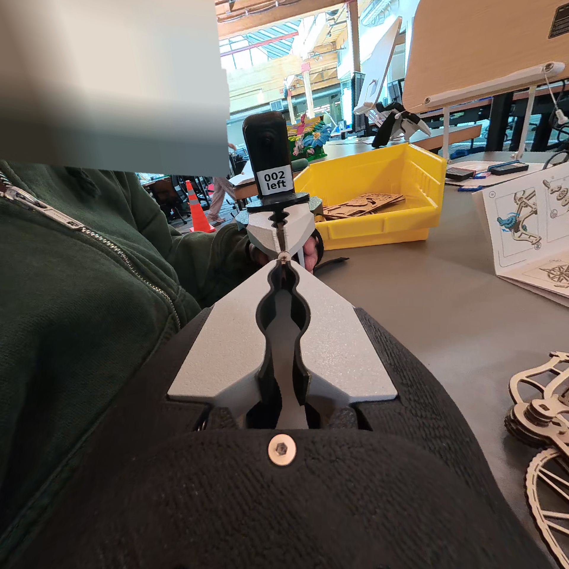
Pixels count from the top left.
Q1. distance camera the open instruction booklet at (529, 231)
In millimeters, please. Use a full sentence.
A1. Seen from the camera, the open instruction booklet at (529, 231) lies at a depth of 240 millimeters.

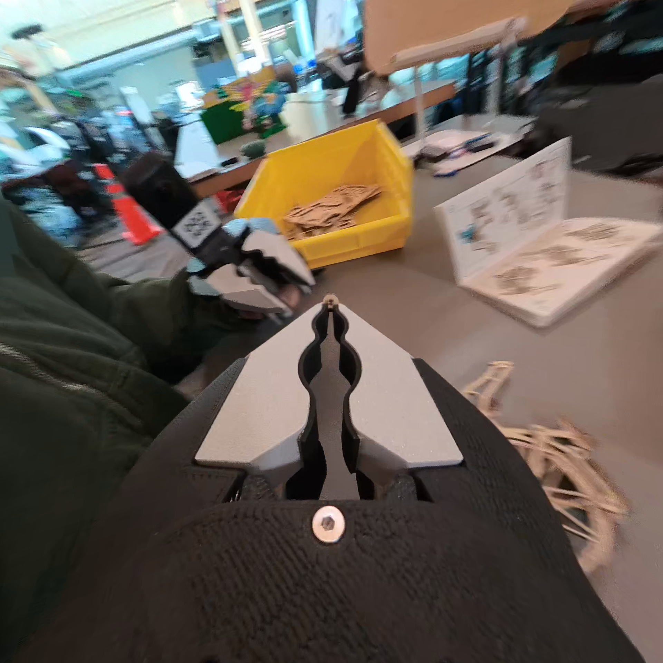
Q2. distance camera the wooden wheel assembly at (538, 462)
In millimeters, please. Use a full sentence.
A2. Seen from the camera, the wooden wheel assembly at (538, 462) lies at a depth of 165 millimeters.

